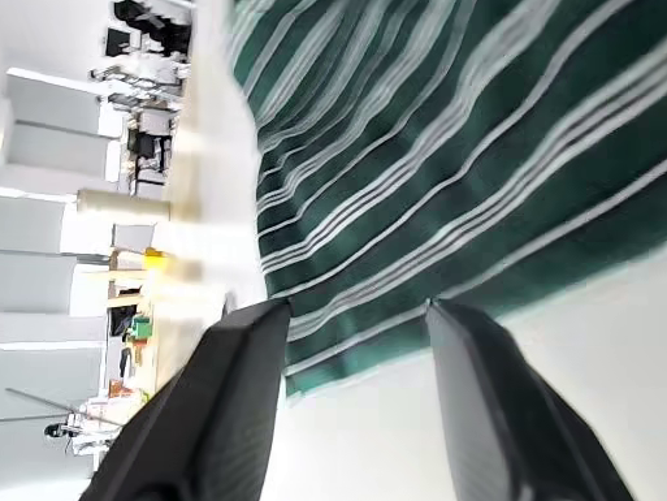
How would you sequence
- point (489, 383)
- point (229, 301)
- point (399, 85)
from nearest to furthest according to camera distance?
point (489, 383)
point (399, 85)
point (229, 301)

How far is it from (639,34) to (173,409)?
5.18 inches

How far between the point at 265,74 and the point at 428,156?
19.7 centimetres

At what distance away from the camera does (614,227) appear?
0.309ft

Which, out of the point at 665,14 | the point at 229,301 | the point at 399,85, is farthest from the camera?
the point at 229,301

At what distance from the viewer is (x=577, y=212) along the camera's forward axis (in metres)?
0.10

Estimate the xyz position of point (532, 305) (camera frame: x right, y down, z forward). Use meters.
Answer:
(0.056, 0.015, 0.108)

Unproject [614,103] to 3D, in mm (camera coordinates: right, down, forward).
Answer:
(70, -37, 98)

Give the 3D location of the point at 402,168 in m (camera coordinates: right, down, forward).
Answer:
(0.028, -0.032, 0.157)

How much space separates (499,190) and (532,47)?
4.2 cm

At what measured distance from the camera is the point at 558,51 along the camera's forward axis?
110 millimetres

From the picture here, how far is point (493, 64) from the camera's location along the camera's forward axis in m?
0.12

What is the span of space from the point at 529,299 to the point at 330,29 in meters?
0.20

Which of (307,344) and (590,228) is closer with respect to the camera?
(590,228)

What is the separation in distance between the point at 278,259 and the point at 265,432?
178 millimetres

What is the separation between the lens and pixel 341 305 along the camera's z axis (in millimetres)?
186

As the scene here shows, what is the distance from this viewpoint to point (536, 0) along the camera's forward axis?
0.385 feet

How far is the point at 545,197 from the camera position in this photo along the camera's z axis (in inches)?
4.13

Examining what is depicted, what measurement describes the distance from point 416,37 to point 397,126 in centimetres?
3.5

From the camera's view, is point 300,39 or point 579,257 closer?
point 579,257

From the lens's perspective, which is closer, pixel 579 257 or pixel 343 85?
pixel 579 257

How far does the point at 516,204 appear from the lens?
0.11m

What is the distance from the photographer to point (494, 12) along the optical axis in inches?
5.05
